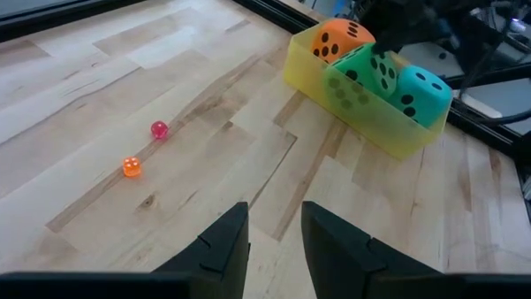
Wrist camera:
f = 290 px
If an object at the centre and the orange die near (131, 164) were listed from left to right, would the orange die near (131, 164) be listed before or after the centre object?
Answer: Before
To close the gap between the orange-red die near (341, 35) and the teal die near (421, 96) by moving only the teal die near (421, 96), which way should the arm slide it in the image, left or right?
Answer: Left
A point further along the ray from the teal die near (421, 96) past the orange-red die near (341, 35) lies on which side of the orange-red die near (341, 35), right or left?
Answer: Left
